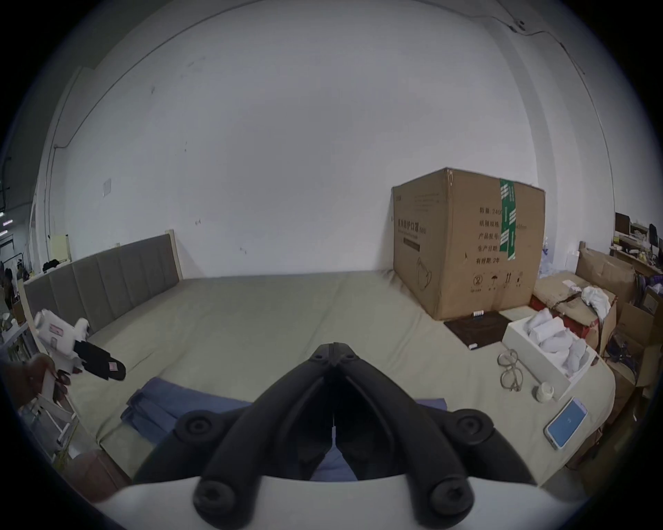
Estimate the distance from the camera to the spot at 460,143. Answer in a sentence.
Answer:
It's about 0.930 m away.
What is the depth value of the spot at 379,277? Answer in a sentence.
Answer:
The spot at 379,277 sits about 1.031 m away.
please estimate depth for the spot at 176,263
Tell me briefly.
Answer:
Around 1.155 m.
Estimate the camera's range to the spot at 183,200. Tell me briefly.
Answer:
About 1.077 m.
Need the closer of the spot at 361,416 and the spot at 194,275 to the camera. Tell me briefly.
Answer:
the spot at 361,416
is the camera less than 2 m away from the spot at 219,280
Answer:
yes
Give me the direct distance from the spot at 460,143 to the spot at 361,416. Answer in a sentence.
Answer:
They're about 1.468 m apart.
